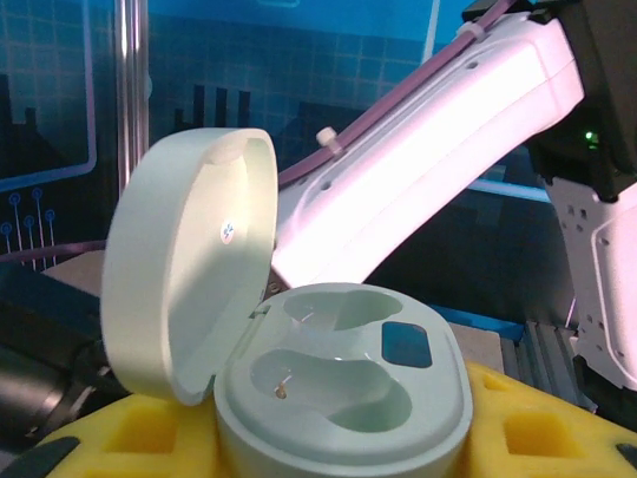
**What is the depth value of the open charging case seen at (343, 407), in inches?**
approximately 2.8 inches

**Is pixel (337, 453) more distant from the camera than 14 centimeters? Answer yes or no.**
no

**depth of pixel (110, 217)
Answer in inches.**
approximately 33.9 inches

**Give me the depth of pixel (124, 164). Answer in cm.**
approximately 84.7 centimeters

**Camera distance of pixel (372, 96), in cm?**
approximately 71.1 centimeters

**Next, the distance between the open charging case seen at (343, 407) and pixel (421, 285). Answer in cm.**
approximately 72.2 centimeters

